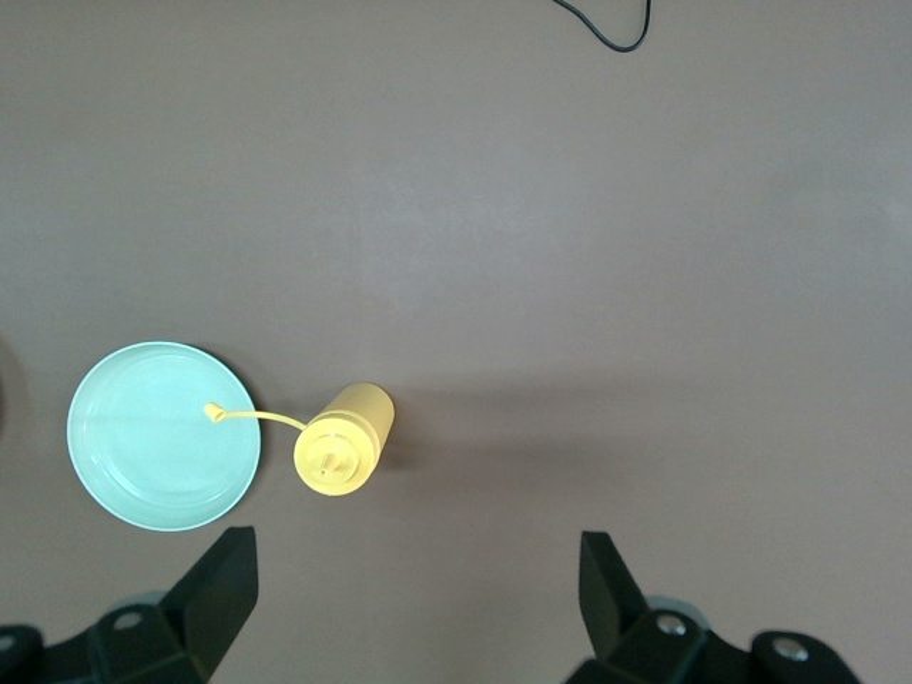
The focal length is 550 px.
how far ahead of the gripper tips is the yellow squeeze bottle located at (339, 445) along its axis Approximately 9.6 inches.
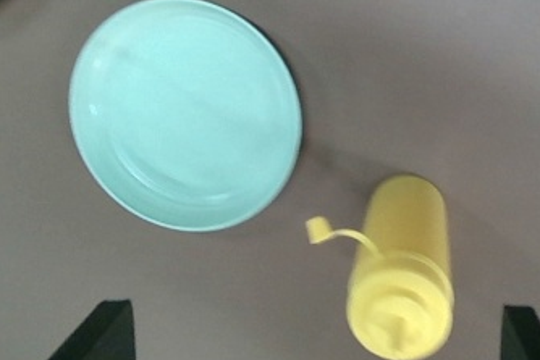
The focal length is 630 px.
how far ahead of the gripper tips is the mint-green plate located at (186, 118) along its axis Approximately 14.7 inches.
